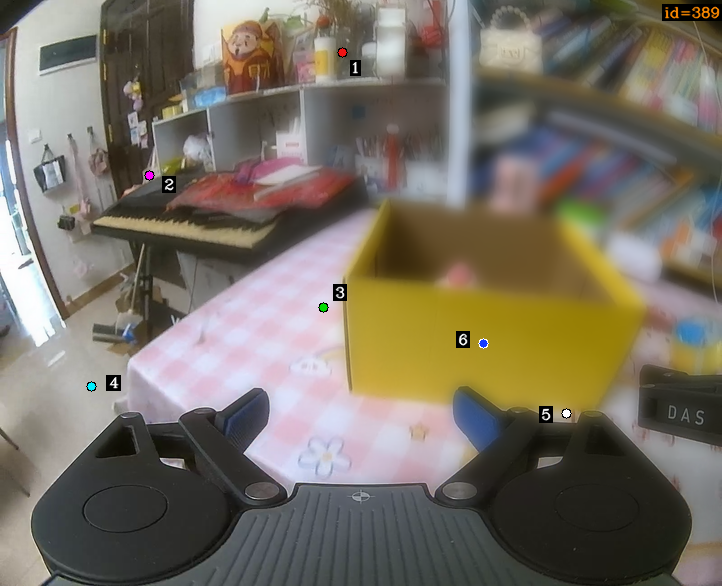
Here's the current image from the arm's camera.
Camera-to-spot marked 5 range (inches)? 10.3
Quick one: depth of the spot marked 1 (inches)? 26.6
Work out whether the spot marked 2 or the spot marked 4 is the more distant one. spot marked 2
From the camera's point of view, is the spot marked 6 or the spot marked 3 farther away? spot marked 3
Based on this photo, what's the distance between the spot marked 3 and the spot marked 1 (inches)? 27.9
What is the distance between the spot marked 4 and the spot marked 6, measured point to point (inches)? 69.9
